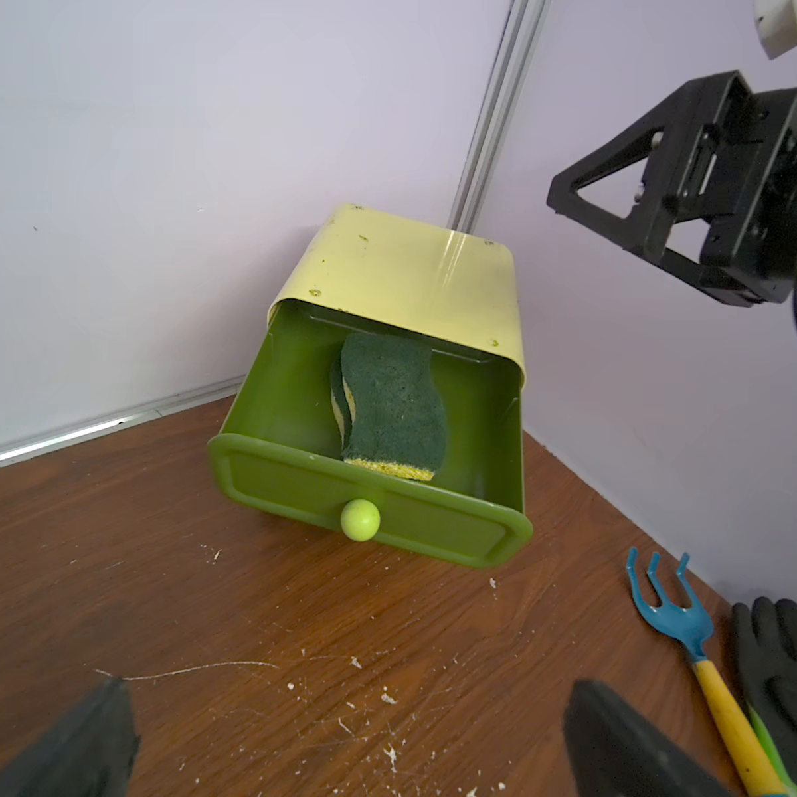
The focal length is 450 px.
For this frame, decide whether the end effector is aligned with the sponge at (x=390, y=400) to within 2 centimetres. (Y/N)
N
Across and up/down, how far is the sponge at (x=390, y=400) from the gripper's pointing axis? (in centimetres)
Go 3.3 centimetres right and 4.1 centimetres down.
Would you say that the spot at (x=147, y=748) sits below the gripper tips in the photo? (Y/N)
Y.
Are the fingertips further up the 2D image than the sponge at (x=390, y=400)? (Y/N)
N.
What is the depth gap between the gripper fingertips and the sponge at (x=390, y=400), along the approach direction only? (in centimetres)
That'd be 23.7 centimetres.
